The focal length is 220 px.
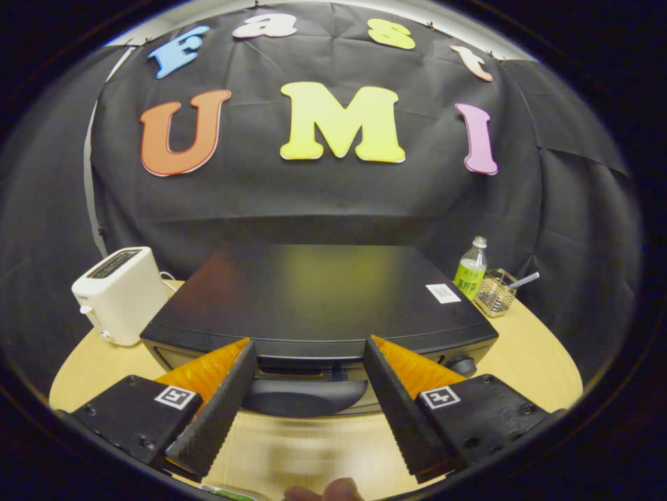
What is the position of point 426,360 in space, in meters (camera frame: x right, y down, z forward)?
(0.055, 0.071, 0.106)

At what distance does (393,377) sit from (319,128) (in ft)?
2.143

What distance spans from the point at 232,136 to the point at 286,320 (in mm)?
601

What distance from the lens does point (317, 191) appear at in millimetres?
597

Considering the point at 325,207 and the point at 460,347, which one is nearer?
the point at 460,347

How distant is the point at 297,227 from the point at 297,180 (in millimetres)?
150

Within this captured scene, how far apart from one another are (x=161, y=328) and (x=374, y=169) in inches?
24.98

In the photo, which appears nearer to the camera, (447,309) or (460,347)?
(460,347)

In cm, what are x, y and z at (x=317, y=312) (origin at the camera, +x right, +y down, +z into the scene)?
(-1.4, 6.2, 19.0)

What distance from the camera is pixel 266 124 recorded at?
1.685 ft

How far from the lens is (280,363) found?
0.138 metres

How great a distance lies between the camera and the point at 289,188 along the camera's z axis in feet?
1.914

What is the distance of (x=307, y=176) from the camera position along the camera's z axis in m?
0.581

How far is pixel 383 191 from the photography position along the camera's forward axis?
62.1 centimetres

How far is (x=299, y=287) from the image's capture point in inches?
8.95

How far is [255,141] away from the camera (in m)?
0.526

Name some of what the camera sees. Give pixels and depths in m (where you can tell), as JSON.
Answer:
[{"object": "wire basket", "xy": [496, 292]}, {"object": "white toaster", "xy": [117, 296]}, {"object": "green bottle", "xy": [470, 277], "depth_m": 0.400}, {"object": "table", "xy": [529, 354]}]

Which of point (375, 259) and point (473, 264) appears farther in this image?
point (473, 264)
